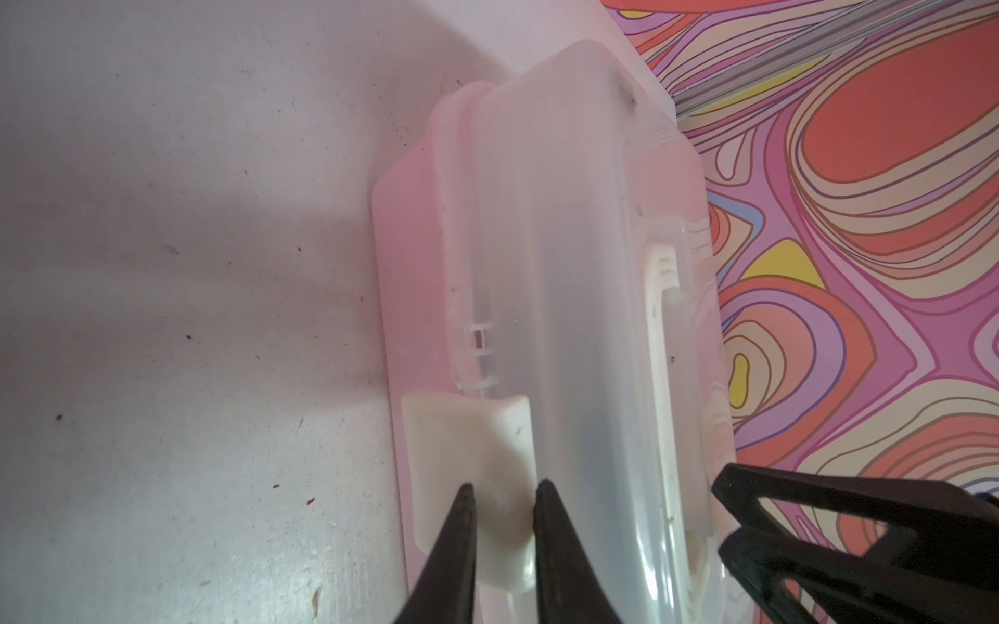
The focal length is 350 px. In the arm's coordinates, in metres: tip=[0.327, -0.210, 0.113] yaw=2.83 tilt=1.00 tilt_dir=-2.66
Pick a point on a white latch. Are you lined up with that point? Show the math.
White latch: at (464, 437)
Where the gripper would land if lowered vertically: (499, 508)
Offset right in the image ≈ -0.006 m
Offset up in the image ≈ 0.017 m
Image right, in the arm's axes = (cos(yaw), sin(yaw)) = (cos(2.83), sin(2.83)) = (-0.952, 0.307)
Image up, in the arm's axes = (-sin(yaw), cos(yaw)) = (-0.307, -0.952)
Move = offset right · image right + offset up · image up = -0.006 · (-0.952, 0.307) + 0.017 · (-0.307, -0.952) = (0.000, -0.018) m
Goal = tip + move = (0.327, -0.210) + (0.000, -0.018) = (0.327, -0.228) m
Distance to move = √(0.000² + (-0.018)²) = 0.018 m
Lined up (within 0.02 m)? 0.018 < 0.02, so yes
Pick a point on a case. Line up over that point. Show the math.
Case: at (567, 270)
Where the gripper would land if lowered vertically: (499, 508)
Offset right in the image ≈ 0.018 m
Offset up in the image ≈ 0.062 m
Image right, in the arm's axes = (cos(yaw), sin(yaw)) = (cos(2.83), sin(2.83)) = (-0.952, 0.307)
Image up, in the arm's axes = (-sin(yaw), cos(yaw)) = (-0.307, -0.952)
Move = offset right · image right + offset up · image up = 0.018 · (-0.952, 0.307) + 0.062 · (-0.307, -0.952) = (-0.036, -0.053) m
Goal = tip + move = (0.327, -0.210) + (-0.036, -0.053) = (0.291, -0.263) m
Distance to move = √((-0.036)² + (-0.053)²) = 0.064 m
Lined up to begin with (within 0.02 m)? 0.064 ≥ 0.02, so no
